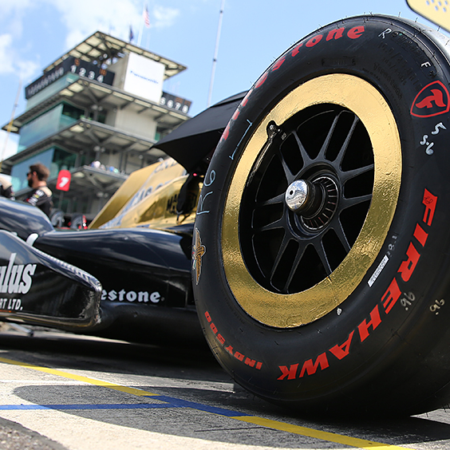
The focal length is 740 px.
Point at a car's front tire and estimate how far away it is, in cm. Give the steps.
Pixel: (374, 223)
Opposite edges: (304, 405), (444, 38)
Apparent size = sqrt((444 - 304)^2 + (405 - 38)^2) = 393 px
Actual size: about 60.6 cm
Depth = focal length * actual size / apparent size = 740 * 60.6 / 393 = 114.1 cm
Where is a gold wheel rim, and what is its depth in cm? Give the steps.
Pixel: (373, 222)
Opposite edges: (272, 325), (363, 80)
Apparent size = sqrt((363 - 272)^2 + (325 - 80)^2) = 261 px
Actual size: about 42.7 cm
Depth = focal length * actual size / apparent size = 740 * 42.7 / 261 = 121.1 cm
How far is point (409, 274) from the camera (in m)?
1.053
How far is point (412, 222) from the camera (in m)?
1.074
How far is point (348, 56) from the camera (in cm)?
127.0
